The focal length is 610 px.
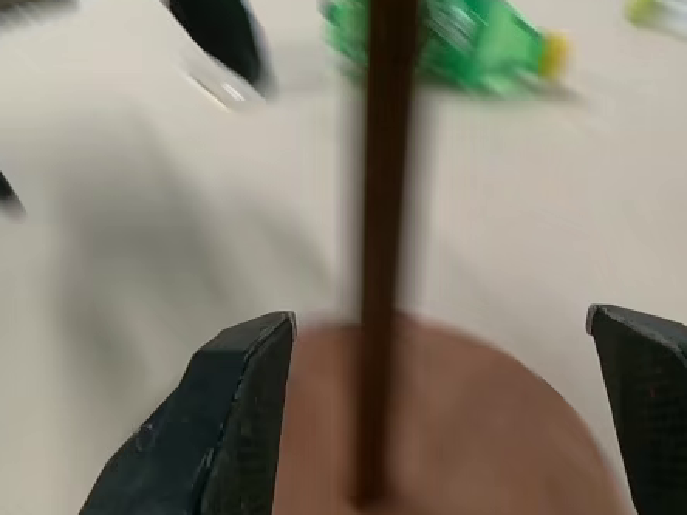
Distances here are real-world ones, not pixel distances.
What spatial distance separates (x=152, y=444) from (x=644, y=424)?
63mm

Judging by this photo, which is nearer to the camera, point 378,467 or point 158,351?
point 378,467

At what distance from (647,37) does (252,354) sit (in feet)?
1.928

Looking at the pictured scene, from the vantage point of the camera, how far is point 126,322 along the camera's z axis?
0.249m

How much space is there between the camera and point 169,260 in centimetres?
28.3

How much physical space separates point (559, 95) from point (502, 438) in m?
0.331

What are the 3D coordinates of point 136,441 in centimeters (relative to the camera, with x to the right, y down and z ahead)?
(-2.2, 2.0, 6.6)

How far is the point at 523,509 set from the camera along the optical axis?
0.551 ft

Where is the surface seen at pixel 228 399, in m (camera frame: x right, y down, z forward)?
(-0.013, 0.016, 0.069)

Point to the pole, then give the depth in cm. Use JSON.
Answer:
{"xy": [386, 212], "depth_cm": 10.1}

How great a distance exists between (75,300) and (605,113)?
0.357 metres

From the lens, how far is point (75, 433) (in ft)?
0.674

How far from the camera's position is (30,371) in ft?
0.746

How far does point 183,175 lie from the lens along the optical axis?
34.5cm

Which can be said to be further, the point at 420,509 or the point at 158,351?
the point at 158,351

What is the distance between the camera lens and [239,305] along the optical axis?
25.8 centimetres

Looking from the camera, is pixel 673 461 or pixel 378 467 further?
pixel 378 467

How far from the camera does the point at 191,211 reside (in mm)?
316
